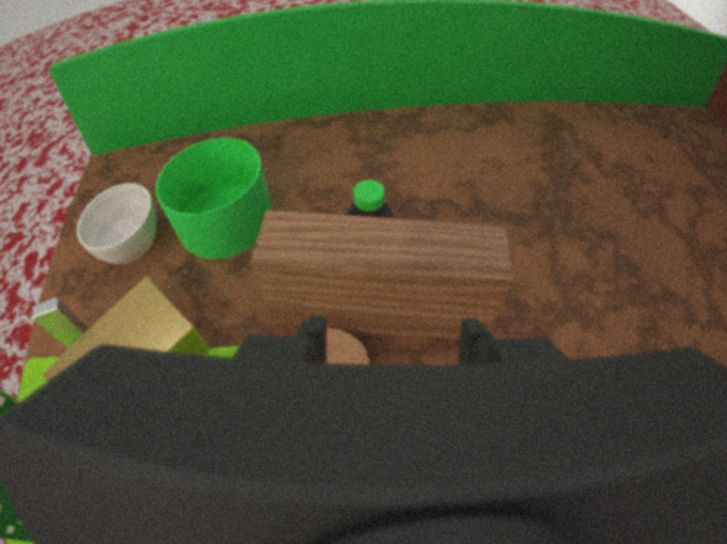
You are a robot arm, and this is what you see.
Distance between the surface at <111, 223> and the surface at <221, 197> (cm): 17.3
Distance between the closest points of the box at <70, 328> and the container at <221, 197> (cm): 16.3
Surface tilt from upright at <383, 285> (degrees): 0
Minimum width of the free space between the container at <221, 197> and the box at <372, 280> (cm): 7.1
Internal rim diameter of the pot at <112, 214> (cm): 11.0
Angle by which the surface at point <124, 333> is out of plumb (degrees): 90
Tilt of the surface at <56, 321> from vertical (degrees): 0
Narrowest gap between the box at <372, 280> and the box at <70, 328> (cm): 22.9
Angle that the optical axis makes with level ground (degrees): 56
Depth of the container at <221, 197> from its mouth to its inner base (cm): 8.3
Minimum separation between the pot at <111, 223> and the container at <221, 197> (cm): 2.0
